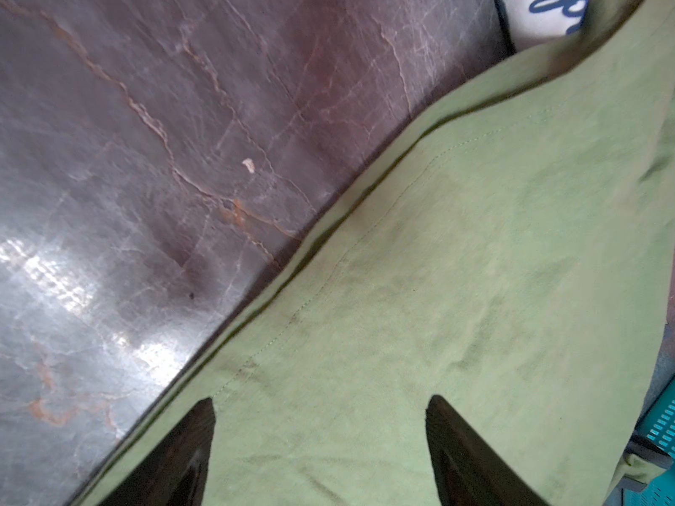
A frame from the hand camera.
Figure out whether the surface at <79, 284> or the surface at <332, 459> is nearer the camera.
Of the surface at <332, 459> and the surface at <79, 284>, nearest the camera position is the surface at <79, 284>.
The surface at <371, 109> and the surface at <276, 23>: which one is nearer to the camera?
Between the surface at <371, 109> and the surface at <276, 23>, the one that comes first in depth is the surface at <276, 23>.
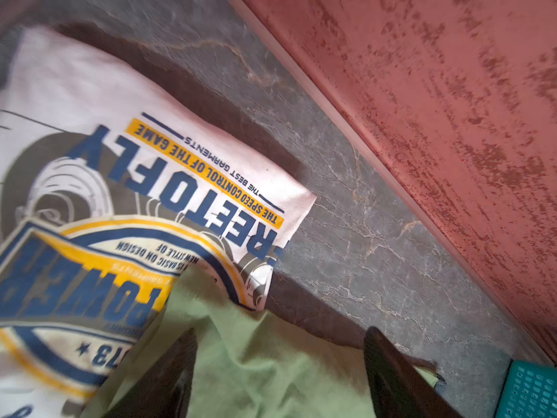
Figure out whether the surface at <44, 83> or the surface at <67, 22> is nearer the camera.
Of the surface at <67, 22> and the surface at <44, 83>, nearest the camera position is the surface at <44, 83>.
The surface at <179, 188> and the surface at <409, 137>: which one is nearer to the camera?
Between the surface at <179, 188> and the surface at <409, 137>, the one that comes first in depth is the surface at <179, 188>.
